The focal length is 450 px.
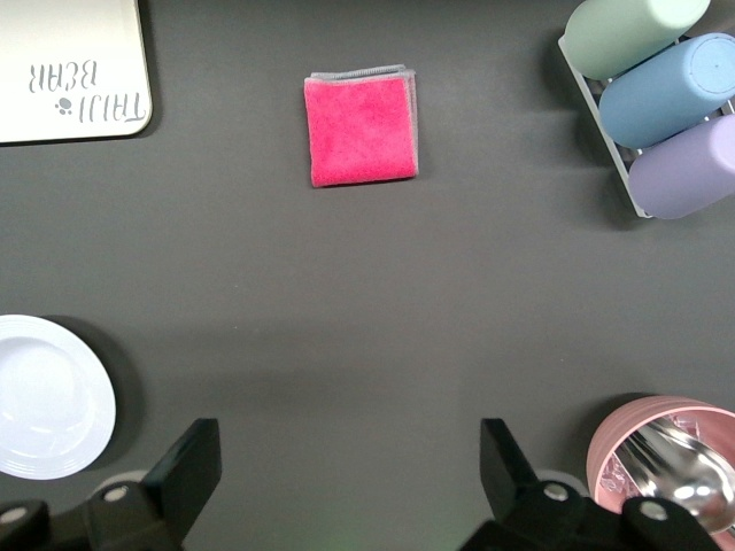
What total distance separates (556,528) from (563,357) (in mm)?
502

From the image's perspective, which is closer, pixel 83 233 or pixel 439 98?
pixel 439 98

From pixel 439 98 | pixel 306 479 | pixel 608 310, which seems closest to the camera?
pixel 439 98

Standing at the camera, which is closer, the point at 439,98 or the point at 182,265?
the point at 439,98

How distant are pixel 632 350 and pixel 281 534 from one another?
1.709ft

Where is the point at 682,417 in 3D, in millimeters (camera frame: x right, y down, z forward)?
(370, 166, 522)

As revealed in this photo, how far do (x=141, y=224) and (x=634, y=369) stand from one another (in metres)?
0.633

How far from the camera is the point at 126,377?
1.889ft

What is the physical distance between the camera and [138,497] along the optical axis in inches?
4.15

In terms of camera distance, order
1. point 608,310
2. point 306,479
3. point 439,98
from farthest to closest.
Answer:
point 306,479 → point 608,310 → point 439,98

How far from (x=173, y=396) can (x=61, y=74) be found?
1.346 ft

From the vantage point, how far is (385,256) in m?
0.535

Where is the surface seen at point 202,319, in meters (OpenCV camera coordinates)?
(-0.211, 0.054, 0.557)

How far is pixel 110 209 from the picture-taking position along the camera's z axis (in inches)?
21.12

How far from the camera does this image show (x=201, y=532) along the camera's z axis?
0.611 m

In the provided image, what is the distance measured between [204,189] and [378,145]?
213 millimetres

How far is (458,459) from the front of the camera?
57.8 cm

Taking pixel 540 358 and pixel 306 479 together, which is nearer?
pixel 540 358

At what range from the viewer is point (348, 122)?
49.2 cm

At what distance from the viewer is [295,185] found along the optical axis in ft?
1.718

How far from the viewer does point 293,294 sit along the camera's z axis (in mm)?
547

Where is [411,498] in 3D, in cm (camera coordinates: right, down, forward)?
(5.5, 29.6, 59.0)

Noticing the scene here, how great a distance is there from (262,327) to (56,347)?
0.849 feet
